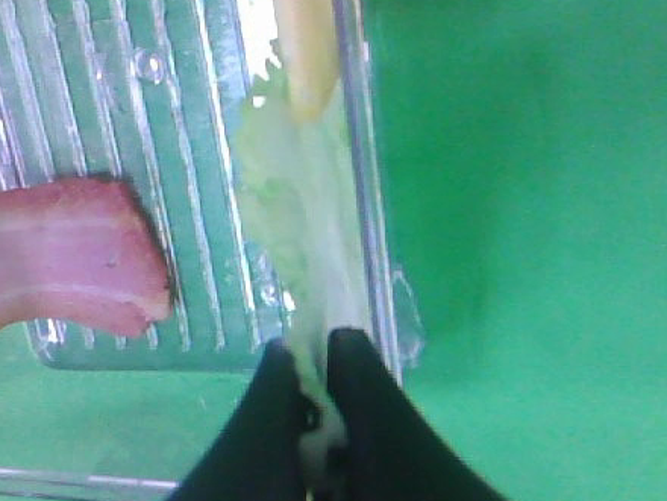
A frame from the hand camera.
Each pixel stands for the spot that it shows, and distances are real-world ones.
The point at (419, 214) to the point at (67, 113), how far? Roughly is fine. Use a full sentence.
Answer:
The vector from the point at (419, 214) to the point at (67, 113) has a length of 0.10 m.
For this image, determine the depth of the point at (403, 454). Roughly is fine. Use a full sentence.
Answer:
From the viewpoint of this photo, the point at (403, 454) is 0.08 m away.
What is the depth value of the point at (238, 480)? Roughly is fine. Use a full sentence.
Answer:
Looking through the camera, the point at (238, 480) is about 0.08 m away.
